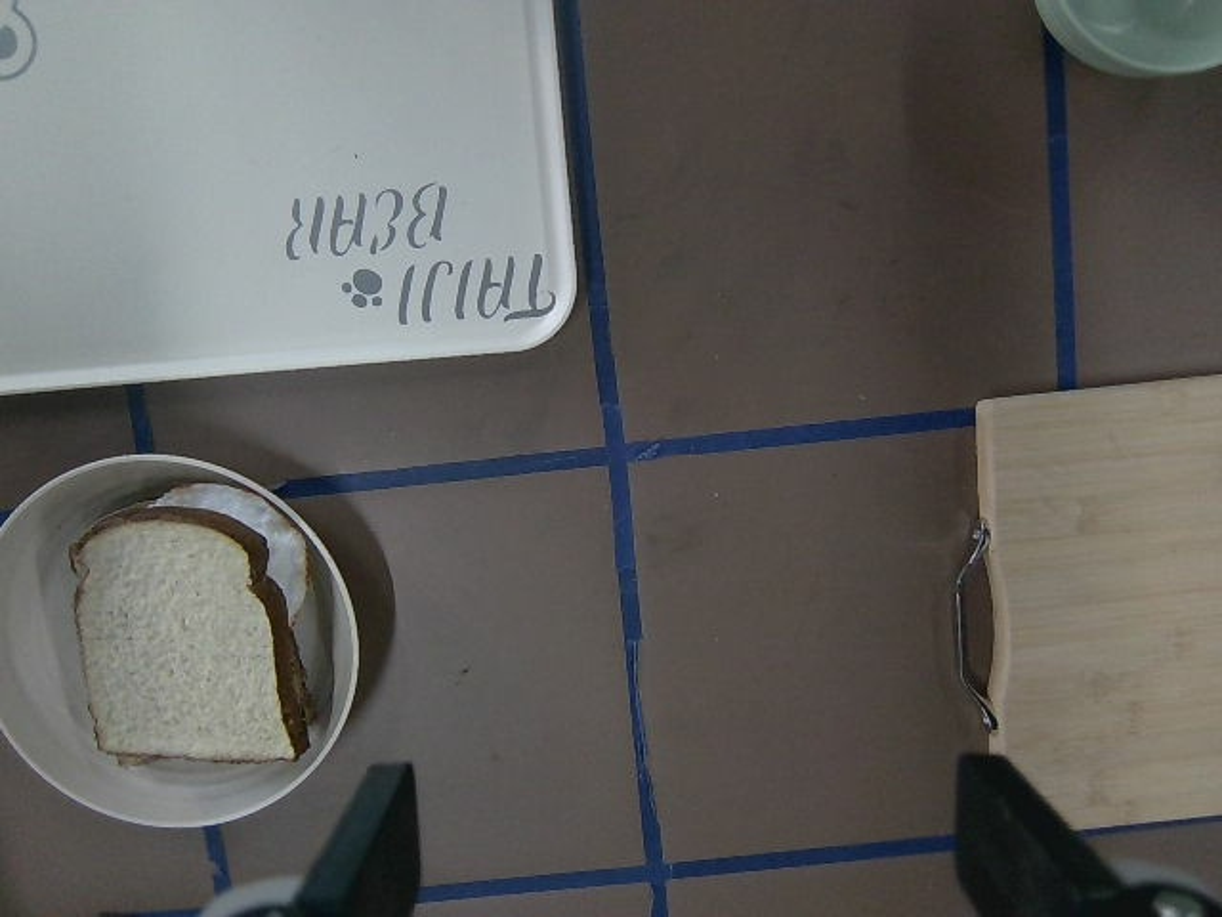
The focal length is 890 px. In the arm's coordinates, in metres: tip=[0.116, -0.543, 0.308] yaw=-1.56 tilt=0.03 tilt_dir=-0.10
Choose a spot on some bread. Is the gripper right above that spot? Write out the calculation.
Bread: pixel (188, 648)
Going straight down, the gripper lands at: (637, 521)
Offset right in the image ≈ -0.224 m
Offset up in the image ≈ -0.052 m
Image right, in the arm's axes = (cos(yaw), sin(yaw)) = (cos(-1.56), sin(-1.56)) = (0.011, -1.000)
Image up, in the arm's axes = (-sin(yaw), cos(yaw)) = (1.000, 0.011)
Move = offset right × image right + offset up × image up = -0.224 × (0.011, -1.000) + (-0.052) × (1.000, 0.011) = (-0.054, 0.223) m
Goal = tip + move = (0.116, -0.543) + (-0.054, 0.223) = (0.062, -0.320) m
Distance to move = √((-0.054)² + 0.223²) = 0.229 m
Lined up (within 0.02 m)? 0.229 ≥ 0.02, so no
